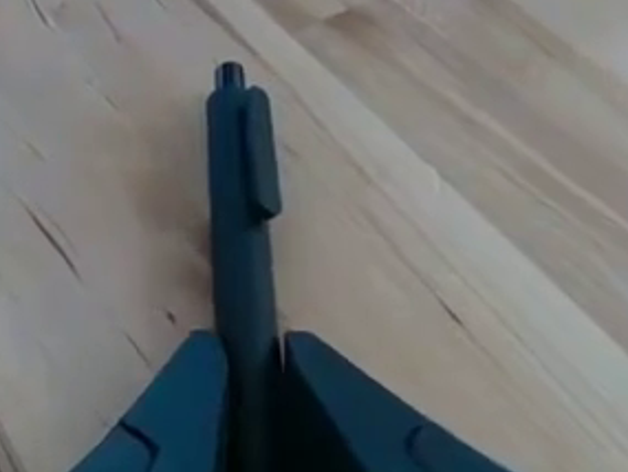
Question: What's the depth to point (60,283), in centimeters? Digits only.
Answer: 11.8

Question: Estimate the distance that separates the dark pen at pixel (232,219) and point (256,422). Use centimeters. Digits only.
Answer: 3.7

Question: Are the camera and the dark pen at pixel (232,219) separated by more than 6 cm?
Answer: Yes

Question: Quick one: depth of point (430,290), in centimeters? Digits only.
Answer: 12.9

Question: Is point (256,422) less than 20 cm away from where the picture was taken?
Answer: Yes

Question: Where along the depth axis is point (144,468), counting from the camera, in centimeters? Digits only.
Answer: 6.3

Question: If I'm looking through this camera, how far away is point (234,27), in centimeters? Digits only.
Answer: 16.2

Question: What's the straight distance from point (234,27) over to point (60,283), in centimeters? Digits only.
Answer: 7.5

